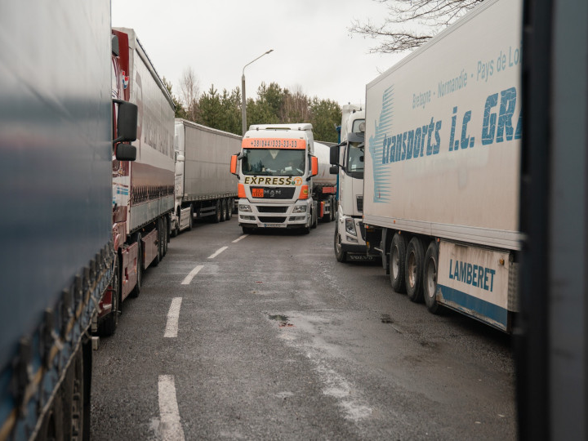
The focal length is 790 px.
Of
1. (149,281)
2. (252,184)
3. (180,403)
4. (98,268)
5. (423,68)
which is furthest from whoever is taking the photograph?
(252,184)

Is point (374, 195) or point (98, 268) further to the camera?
point (374, 195)

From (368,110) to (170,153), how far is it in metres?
5.75

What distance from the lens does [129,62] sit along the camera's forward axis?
32.1 ft

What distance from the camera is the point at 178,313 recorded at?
10289 millimetres

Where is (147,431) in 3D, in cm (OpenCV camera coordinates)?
(-99, 142, 531)

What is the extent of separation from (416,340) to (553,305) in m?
7.04

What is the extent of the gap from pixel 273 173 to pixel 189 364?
1887 cm

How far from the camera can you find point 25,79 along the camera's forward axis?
240 centimetres

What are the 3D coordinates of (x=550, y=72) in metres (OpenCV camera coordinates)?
(0.60, -0.35, 1.88)

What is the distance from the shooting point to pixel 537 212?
1.89m

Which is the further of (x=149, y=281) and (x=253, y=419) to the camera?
(x=149, y=281)

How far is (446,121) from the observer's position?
9627mm

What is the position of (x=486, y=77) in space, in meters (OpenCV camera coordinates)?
(1.99, -1.48, 8.30)

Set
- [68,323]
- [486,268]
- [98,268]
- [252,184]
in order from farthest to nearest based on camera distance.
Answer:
[252,184]
[486,268]
[98,268]
[68,323]

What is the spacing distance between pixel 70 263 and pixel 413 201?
8.01 m

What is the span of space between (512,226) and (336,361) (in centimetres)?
207

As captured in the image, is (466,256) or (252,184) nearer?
(466,256)

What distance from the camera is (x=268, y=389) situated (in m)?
6.45

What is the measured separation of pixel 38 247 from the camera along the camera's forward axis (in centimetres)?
268

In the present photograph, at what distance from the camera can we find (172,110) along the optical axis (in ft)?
63.6

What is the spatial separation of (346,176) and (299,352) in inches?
369

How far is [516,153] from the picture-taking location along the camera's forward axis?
24.4ft
